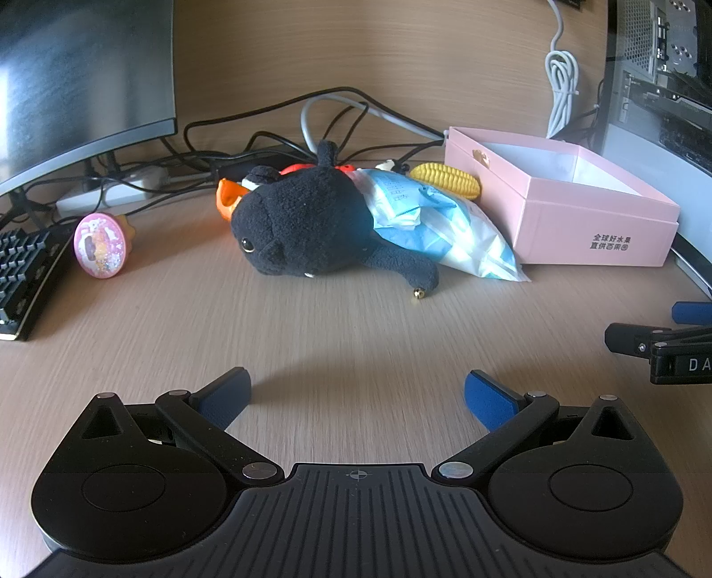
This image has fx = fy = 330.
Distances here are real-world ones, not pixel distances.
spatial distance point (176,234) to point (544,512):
32.2 centimetres.
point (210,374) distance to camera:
15.8 centimetres.
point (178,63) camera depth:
30.9 centimetres.
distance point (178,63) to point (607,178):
55.6 centimetres.
